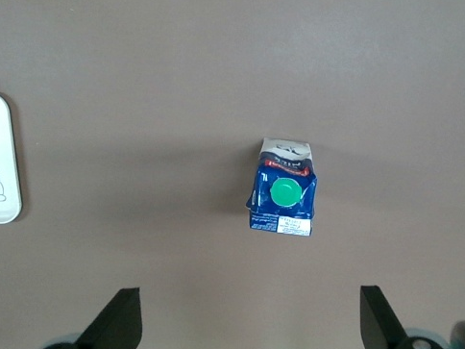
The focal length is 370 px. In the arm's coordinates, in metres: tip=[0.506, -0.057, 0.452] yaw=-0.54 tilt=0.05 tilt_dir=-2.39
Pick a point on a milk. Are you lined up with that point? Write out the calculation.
Milk: pixel (283, 199)
Going straight down, the gripper lands at: (266, 169)
Gap right in the image ≈ 0.019 m
Gap up in the image ≈ -0.030 m
Image right, in the arm's axes = (cos(yaw), sin(yaw)) = (cos(-0.54), sin(-0.54)) = (0.858, -0.514)
Image up, in the arm's axes = (-sin(yaw), cos(yaw)) = (0.514, 0.858)
Move = gap right × image right + gap up × image up = 0.019 × (0.858, -0.514) + (-0.030) × (0.514, 0.858) = (0.001, -0.036) m
Target = tip + move = (0.506, -0.057) + (0.001, -0.036) = (0.507, -0.093) m
Length of the move = √(0.001² + (-0.036)²) = 0.036 m
Lined up (within 0.02 m)? 0.036 ≥ 0.02, so no
